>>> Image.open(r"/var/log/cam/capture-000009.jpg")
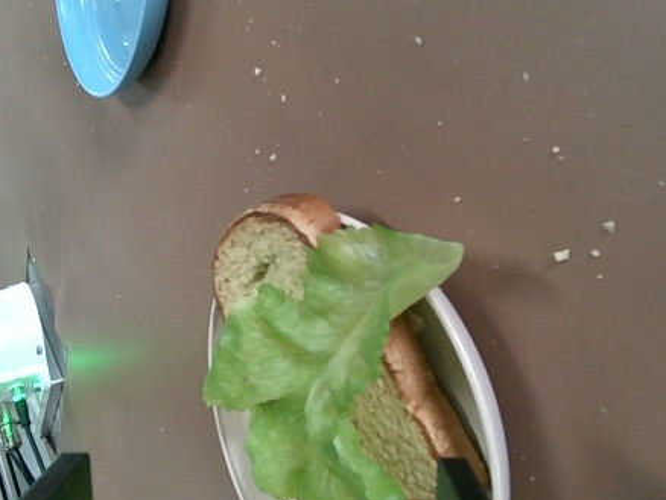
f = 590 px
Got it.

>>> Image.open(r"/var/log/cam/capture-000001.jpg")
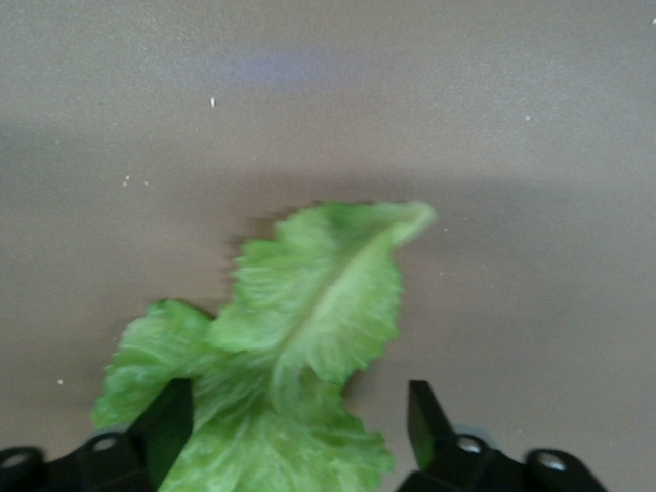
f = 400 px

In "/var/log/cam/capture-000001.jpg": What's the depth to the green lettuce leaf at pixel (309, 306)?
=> 5.8in
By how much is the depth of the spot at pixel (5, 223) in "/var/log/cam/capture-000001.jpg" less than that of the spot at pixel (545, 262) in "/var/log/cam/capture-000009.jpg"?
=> 2.5in
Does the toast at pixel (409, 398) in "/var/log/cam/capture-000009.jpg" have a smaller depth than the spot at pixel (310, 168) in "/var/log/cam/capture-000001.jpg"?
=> no
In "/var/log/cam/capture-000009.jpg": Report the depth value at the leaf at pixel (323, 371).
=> 9.0in
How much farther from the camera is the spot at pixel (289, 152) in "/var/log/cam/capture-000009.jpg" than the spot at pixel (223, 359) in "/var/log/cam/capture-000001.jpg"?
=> 6.0in
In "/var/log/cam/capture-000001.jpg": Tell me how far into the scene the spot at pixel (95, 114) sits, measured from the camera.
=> 5.1in
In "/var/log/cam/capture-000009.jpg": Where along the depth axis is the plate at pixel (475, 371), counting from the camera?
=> 7.8in
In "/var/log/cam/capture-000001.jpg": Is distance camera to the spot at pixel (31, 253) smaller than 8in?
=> yes
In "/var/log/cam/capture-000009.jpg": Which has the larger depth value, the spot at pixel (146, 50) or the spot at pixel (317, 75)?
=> the spot at pixel (146, 50)
